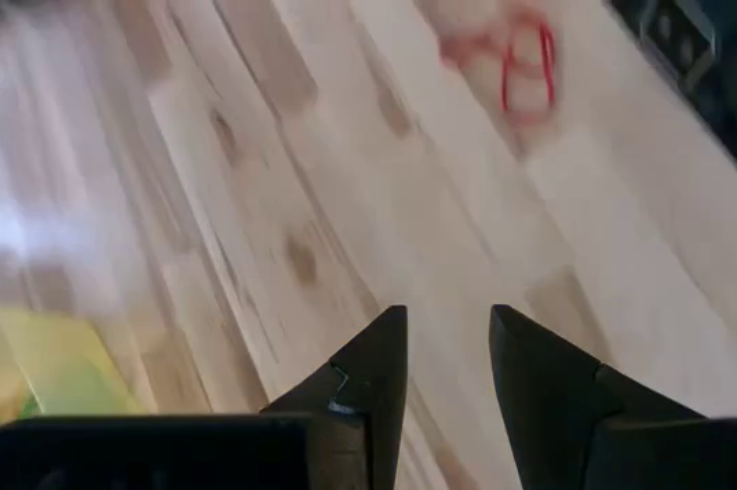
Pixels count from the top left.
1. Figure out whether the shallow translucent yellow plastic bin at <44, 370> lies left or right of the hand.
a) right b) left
b
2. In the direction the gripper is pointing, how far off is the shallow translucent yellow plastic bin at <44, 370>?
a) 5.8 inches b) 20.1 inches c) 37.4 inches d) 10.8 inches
a
